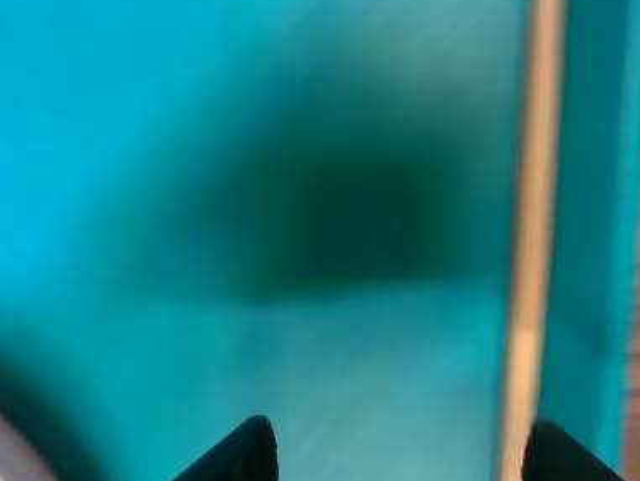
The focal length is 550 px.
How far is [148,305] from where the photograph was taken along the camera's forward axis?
0.442 feet

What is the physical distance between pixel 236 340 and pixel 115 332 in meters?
0.028

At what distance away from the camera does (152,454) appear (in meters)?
0.141

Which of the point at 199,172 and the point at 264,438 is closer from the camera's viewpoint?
the point at 264,438

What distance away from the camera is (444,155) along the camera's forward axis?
0.119 metres

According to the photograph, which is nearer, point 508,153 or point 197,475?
point 197,475

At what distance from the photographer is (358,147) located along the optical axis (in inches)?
4.81

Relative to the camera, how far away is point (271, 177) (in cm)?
12.6

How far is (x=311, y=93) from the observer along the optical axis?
0.399 ft

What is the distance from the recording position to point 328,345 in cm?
13.1

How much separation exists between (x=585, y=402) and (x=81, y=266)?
0.402 ft

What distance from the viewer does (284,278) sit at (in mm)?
130

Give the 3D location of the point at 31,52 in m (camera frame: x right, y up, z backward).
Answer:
(-0.062, 0.041, -0.129)

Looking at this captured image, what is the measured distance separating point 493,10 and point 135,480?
0.140 meters

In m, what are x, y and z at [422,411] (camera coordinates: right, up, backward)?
(0.025, -0.042, -0.131)

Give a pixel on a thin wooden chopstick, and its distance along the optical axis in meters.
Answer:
(533,200), 0.117 meters

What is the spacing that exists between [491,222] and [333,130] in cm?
4.1

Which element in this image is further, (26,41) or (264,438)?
(26,41)
